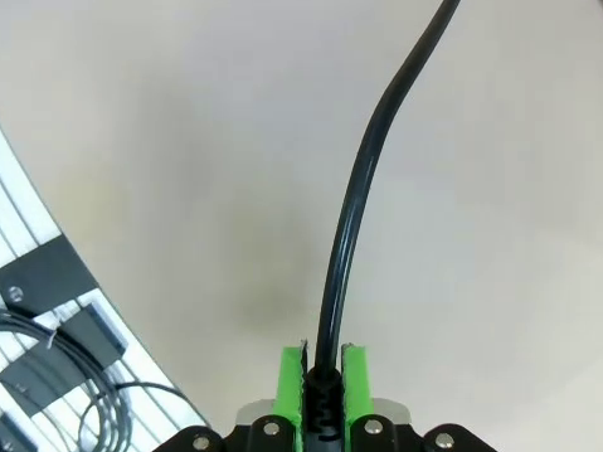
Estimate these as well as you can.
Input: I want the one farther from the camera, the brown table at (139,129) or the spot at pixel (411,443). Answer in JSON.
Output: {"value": "brown table at (139,129)"}
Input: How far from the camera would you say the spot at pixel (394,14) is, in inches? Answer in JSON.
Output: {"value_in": 9.7}
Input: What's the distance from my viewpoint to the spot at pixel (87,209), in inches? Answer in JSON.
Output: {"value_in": 9.8}
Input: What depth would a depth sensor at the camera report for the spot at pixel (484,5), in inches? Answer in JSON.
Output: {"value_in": 9.9}
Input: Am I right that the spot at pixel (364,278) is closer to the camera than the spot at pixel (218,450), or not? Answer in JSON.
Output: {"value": false}
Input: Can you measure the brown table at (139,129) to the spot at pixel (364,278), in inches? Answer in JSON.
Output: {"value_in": 6.2}
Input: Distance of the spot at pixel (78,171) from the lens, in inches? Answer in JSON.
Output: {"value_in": 9.6}
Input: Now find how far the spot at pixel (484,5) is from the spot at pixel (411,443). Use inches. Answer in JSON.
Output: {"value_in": 10.3}
